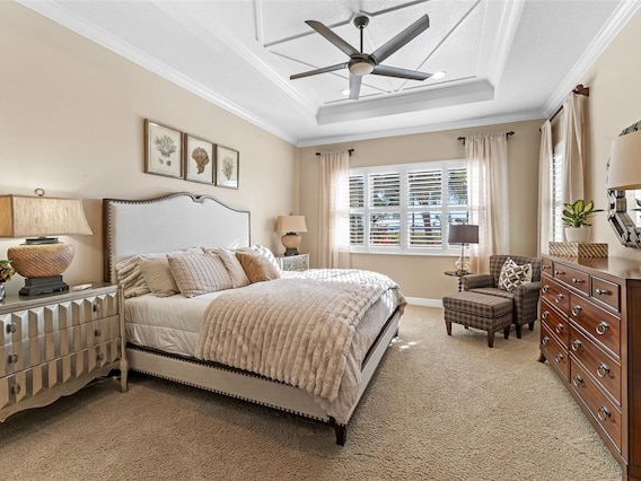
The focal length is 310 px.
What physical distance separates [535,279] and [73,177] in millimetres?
4944

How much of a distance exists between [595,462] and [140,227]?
12.2ft

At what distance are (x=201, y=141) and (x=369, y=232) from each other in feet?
10.2

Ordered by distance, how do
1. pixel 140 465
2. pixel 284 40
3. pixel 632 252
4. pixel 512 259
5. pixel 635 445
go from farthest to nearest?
pixel 512 259 → pixel 284 40 → pixel 632 252 → pixel 140 465 → pixel 635 445

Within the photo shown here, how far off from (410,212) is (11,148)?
15.8ft

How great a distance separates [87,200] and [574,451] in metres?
3.87

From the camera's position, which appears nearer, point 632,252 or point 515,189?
point 632,252

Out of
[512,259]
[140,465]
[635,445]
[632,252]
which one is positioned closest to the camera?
[635,445]

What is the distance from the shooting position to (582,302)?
1953mm

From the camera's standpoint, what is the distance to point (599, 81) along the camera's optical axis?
286 centimetres

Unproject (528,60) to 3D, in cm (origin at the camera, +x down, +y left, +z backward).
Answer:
(-180, -208, -312)

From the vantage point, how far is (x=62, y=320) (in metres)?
2.04

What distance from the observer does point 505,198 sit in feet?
15.1

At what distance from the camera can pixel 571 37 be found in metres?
2.74

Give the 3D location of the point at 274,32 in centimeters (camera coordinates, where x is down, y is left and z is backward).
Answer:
(-195, 43, -294)

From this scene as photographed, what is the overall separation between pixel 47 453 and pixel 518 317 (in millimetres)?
4163

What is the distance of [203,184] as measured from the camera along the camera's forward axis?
392cm

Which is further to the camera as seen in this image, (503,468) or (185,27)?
(185,27)

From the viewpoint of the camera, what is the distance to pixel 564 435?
189cm

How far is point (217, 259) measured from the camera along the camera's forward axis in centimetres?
307

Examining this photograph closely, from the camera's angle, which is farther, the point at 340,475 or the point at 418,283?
the point at 418,283

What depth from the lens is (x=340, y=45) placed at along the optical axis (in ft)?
7.99

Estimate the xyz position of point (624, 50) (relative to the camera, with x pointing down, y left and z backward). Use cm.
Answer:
(-150, -240, -246)
